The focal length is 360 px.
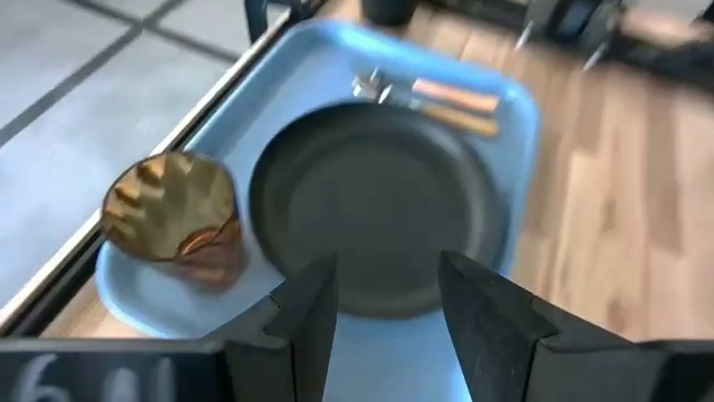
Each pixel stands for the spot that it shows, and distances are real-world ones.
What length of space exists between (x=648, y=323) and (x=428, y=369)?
0.229 meters

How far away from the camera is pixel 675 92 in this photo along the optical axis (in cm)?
53.8

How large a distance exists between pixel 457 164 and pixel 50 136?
167.2 centimetres

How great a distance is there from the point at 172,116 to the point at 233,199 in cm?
146.8

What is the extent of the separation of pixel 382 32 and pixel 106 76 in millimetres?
1597

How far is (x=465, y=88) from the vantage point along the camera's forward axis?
1.621ft

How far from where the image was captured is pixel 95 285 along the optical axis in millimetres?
324

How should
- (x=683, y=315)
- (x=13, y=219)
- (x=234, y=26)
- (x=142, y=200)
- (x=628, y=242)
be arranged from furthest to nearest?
1. (x=234, y=26)
2. (x=13, y=219)
3. (x=628, y=242)
4. (x=683, y=315)
5. (x=142, y=200)

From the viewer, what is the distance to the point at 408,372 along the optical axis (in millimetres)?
309

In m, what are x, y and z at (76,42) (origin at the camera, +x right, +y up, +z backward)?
(-1.341, 0.762, -1.691)

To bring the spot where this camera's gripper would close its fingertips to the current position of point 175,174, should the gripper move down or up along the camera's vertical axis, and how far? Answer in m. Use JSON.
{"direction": "up", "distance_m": 0.041}

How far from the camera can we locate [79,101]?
1.511m

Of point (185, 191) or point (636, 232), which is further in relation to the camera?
point (636, 232)

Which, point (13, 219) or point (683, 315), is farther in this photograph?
point (13, 219)

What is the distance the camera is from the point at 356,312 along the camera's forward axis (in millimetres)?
319

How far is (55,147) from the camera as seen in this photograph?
1378mm

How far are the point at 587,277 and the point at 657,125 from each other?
0.287 m

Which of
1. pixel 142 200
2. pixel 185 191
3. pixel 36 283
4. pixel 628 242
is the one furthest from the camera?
pixel 628 242

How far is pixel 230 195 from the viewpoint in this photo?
273 millimetres

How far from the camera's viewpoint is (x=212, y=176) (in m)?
0.279

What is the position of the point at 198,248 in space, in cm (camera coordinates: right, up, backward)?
(-10.6, -2.9, -23.7)

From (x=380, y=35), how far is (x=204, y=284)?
43.1 cm

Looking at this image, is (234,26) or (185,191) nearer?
(185,191)

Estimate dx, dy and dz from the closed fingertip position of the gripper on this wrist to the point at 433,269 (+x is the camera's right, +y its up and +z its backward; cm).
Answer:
(6.3, -4.6, -24.9)

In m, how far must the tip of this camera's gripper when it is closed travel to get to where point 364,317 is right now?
0.225

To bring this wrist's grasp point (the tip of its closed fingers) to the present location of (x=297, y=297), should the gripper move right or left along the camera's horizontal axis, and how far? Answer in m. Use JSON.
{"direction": "left", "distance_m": 0.023}

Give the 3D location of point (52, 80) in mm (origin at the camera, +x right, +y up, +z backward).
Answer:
(-1334, 535, -1555)
